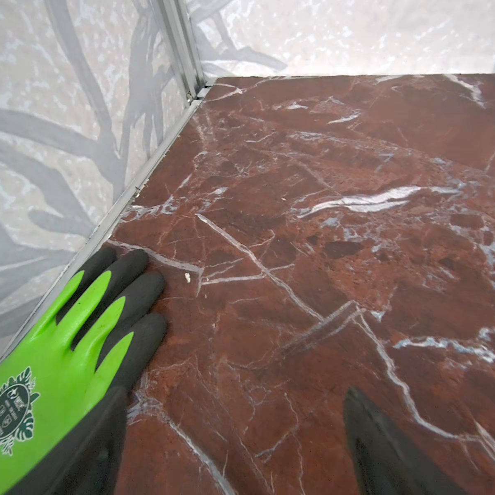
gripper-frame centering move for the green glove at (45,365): 124 mm to the left, then 60 mm down.
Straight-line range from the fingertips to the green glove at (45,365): 154 mm.
